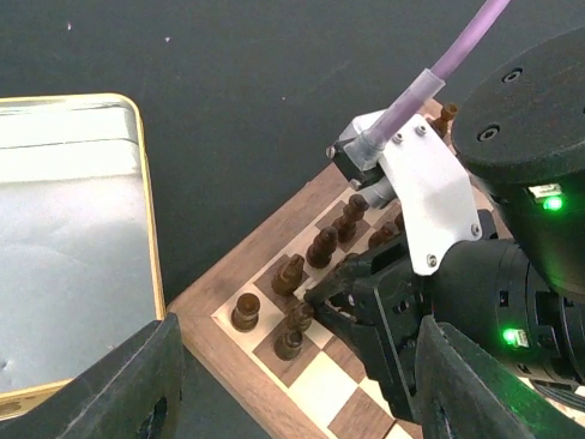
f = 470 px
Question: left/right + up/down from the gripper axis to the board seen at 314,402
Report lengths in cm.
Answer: right: 0.7, down: 16.0

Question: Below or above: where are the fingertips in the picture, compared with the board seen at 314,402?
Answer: above

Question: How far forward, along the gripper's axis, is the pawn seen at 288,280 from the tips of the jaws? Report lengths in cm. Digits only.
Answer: 15.5

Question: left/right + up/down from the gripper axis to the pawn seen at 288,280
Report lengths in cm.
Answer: left: 0.9, down: 10.1

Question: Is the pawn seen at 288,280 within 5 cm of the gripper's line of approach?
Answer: no

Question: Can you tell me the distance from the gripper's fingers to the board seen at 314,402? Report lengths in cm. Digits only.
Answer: 19.9

